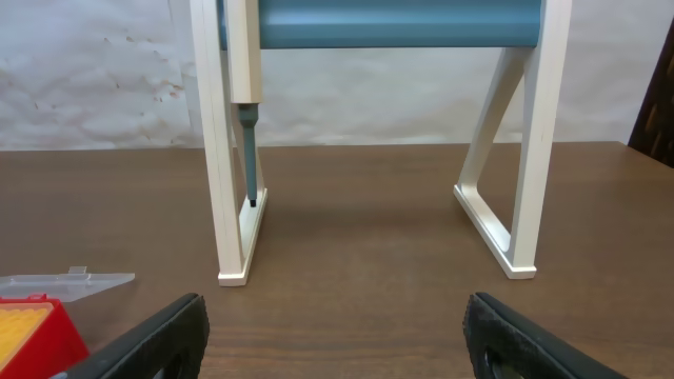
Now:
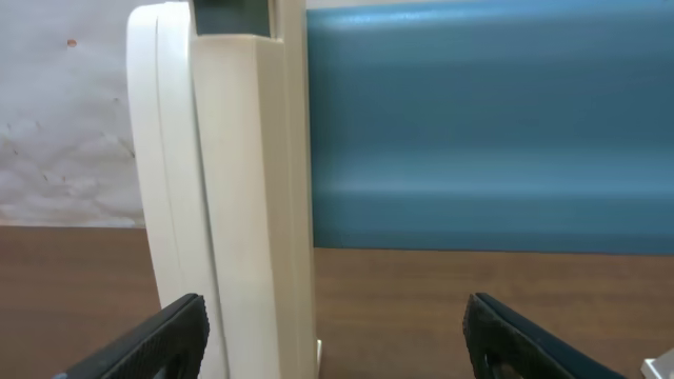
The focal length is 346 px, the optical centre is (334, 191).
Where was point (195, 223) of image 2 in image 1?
[214, 37]
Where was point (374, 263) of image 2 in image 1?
[306, 160]
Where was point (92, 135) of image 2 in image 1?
[82, 67]
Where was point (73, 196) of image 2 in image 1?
[61, 122]
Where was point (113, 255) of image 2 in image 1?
[102, 163]
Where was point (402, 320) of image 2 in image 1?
[323, 184]
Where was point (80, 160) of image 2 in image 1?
[70, 89]
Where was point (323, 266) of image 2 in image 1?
[270, 163]
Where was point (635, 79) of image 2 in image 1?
out of view
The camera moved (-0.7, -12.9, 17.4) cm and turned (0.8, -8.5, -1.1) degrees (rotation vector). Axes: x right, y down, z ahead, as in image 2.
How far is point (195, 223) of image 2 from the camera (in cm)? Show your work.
Same point in image 1: (214, 37)
Lens distortion: small
Corrected for the turn = (214, 37) rotated by (-0.8, 8.5, 1.1) degrees = (272, 47)
Parallax in y = 47 - 223 = -176 px
Pixels from centre = 47 - 191 = -144 px
Depth = (focal length · move down - pixels from centre · move ahead) / parallax = (346 · (-12.9) - (-144) · 17.4) / (-176) = (-4463.4 - (-2505.6)) / (-176) = -1957.8 / (-176) = 11.1 cm
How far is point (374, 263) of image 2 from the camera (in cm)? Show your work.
Same point in image 1: (306, 160)
Lens distortion: small
Corrected for the turn = (306, 160) rotated by (-0.8, 8.5, 1.1) degrees = (358, 165)
Parallax in y = 165 - 263 = -98 px
Pixels from centre = 165 - 191 = -26 px
Depth = (focal length · move down - pixels from centre · move ahead) / parallax = (346 · (-12.9) - (-26) · 17.4) / (-98) = (-4463.4 - (-452.4)) / (-98) = -4011 / (-98) = 40.9 cm
